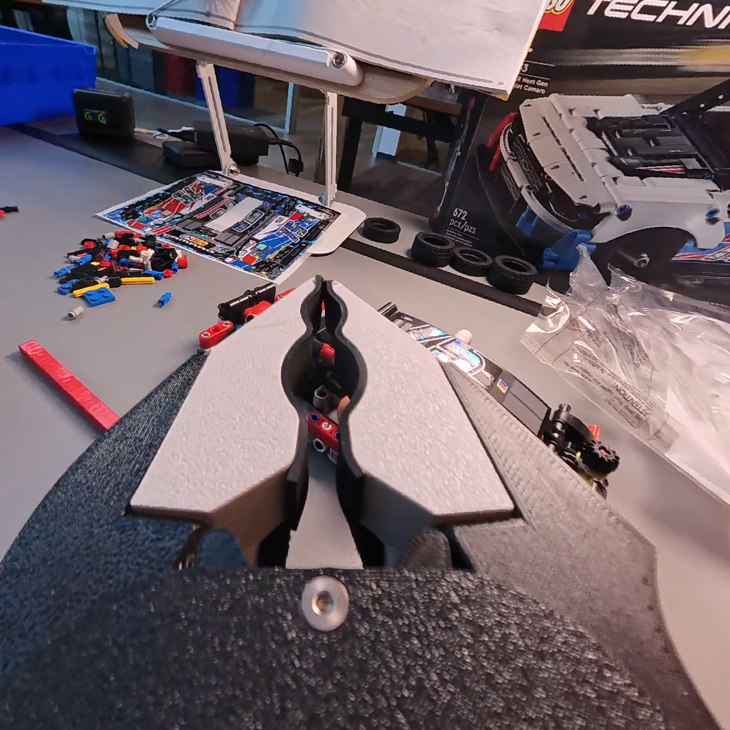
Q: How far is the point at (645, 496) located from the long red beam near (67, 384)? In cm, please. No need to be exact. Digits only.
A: 32
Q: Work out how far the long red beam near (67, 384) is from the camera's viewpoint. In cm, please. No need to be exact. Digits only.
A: 20
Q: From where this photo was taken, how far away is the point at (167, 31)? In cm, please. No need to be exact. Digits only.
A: 32
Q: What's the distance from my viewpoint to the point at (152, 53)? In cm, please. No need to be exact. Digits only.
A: 405
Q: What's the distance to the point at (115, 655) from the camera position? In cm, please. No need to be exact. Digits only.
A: 5
